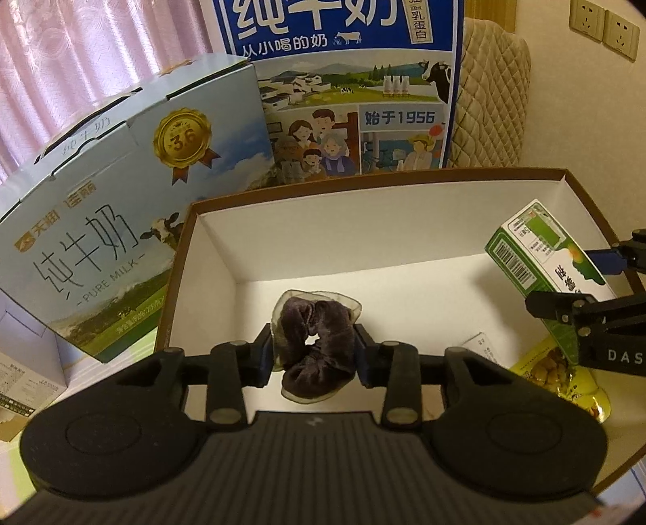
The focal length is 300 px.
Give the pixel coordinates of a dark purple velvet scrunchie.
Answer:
(315, 335)

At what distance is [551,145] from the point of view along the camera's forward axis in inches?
21.50

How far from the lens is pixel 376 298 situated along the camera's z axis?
284 millimetres

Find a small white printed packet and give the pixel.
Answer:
(483, 347)

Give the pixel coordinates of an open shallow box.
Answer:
[363, 226]

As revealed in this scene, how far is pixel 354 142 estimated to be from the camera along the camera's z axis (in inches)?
12.23

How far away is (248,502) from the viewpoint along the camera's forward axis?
1.44 inches

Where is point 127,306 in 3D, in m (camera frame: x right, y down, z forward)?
(-0.181, 0.047, 0.248)

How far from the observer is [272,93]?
0.868ft

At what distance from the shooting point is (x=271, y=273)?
0.300 metres

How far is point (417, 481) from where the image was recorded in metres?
0.041

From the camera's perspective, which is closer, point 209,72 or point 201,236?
point 209,72

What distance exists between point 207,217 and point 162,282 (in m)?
0.089

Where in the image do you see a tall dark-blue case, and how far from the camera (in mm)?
[343, 81], 254 mm

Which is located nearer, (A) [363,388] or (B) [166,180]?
(B) [166,180]

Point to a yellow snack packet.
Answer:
(565, 376)

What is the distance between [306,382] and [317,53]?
0.264 metres

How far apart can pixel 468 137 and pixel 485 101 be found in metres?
0.084

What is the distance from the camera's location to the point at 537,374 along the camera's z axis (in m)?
0.196

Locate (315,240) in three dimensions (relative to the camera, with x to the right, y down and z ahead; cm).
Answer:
(0.1, -1.6, 26.4)

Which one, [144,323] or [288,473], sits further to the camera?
[144,323]

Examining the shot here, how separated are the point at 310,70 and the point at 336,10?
6.6 centimetres
